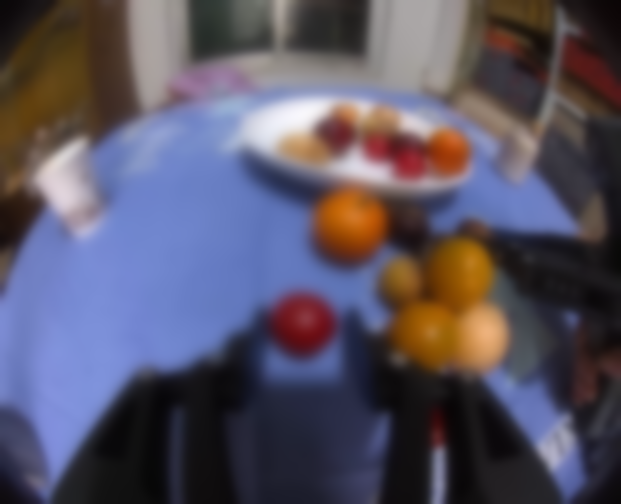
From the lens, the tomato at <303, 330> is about 100 mm away.
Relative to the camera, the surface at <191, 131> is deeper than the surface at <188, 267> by 150 mm.
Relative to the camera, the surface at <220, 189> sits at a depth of 199 mm.
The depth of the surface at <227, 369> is 73 mm.
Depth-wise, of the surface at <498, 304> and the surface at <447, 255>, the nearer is the surface at <447, 255>.
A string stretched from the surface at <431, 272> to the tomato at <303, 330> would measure 68 mm.
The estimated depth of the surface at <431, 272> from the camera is 107 mm.
